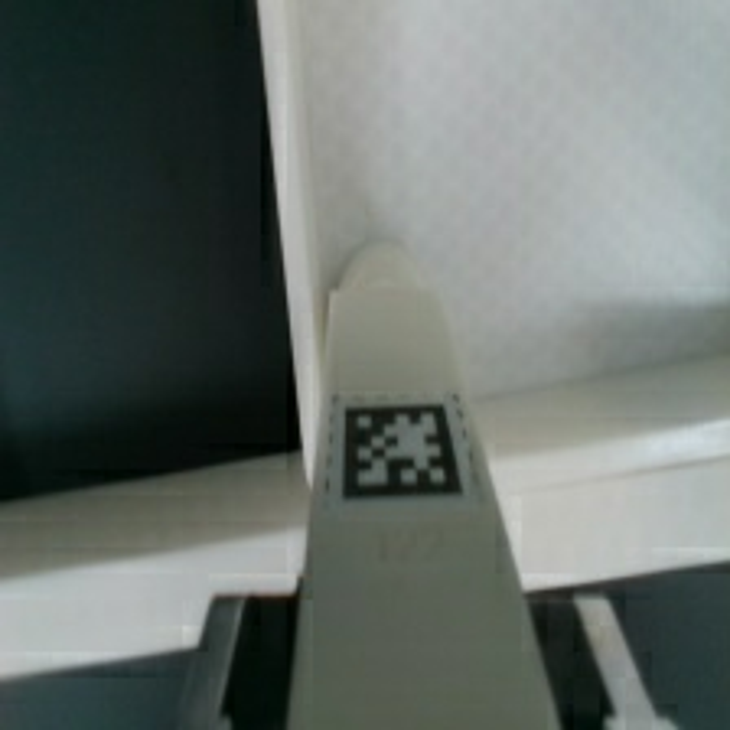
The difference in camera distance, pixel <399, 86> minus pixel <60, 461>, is -27mm.
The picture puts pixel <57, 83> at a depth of 159mm.
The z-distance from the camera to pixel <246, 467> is 185mm.
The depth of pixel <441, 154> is 164mm.
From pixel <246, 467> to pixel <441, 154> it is 92mm.
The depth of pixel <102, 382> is 180mm.
